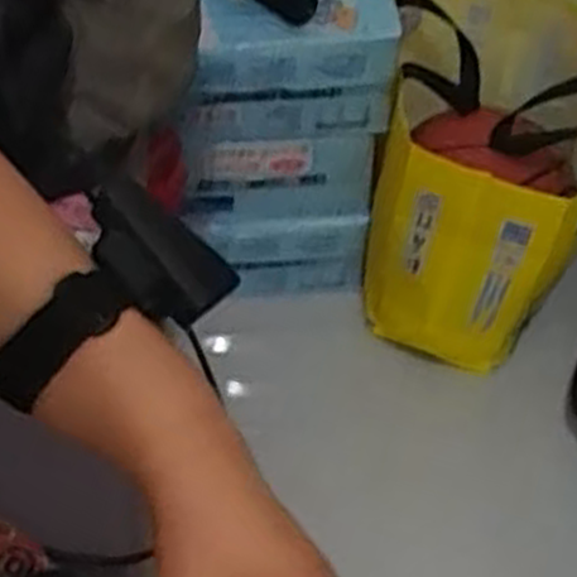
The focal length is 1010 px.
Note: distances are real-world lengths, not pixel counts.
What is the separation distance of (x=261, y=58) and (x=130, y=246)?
560 mm

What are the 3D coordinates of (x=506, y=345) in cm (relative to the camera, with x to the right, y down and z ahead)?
(24.0, 6.3, 112.6)

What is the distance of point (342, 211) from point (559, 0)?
31.0 centimetres

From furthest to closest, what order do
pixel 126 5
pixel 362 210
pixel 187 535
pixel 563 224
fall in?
pixel 362 210 → pixel 563 224 → pixel 126 5 → pixel 187 535

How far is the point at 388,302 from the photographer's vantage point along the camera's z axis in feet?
3.671

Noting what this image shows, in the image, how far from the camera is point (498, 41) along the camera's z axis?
1152mm

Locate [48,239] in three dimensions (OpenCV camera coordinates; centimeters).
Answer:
(-9.8, -2.0, 40.6)

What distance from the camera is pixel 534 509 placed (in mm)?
1113

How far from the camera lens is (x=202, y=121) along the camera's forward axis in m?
1.003

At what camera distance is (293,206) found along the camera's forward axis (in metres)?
1.104

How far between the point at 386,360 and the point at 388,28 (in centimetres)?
40.0

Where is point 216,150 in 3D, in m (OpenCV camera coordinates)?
(-0.074, -0.141, 1.033)

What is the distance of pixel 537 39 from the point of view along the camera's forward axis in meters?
1.124

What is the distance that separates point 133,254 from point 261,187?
66.1 centimetres

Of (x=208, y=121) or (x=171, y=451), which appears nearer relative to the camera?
(x=171, y=451)

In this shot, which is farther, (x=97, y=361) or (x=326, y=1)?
(x=326, y=1)

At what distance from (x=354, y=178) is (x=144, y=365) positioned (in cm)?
70.2

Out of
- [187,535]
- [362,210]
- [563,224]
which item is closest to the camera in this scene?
[187,535]

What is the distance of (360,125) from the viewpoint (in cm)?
101.8

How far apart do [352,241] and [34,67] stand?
0.626 metres

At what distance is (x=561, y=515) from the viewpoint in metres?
1.101

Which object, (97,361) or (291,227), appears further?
(291,227)

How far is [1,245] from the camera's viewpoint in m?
0.395
